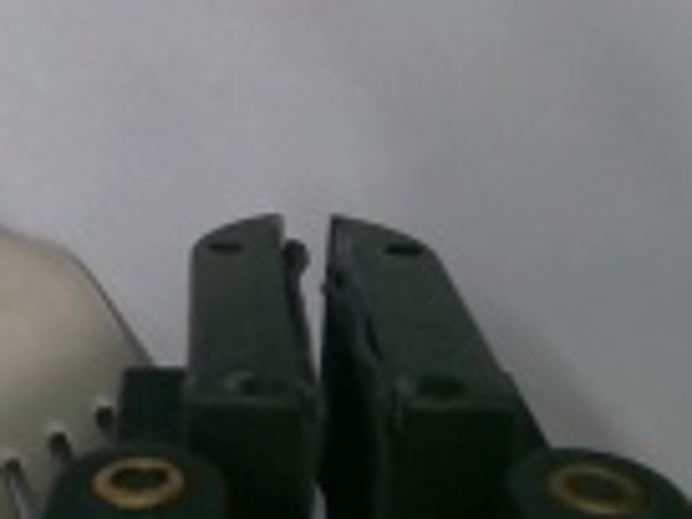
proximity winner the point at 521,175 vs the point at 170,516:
point at 170,516
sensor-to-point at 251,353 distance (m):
0.077
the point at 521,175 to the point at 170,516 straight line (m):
0.076
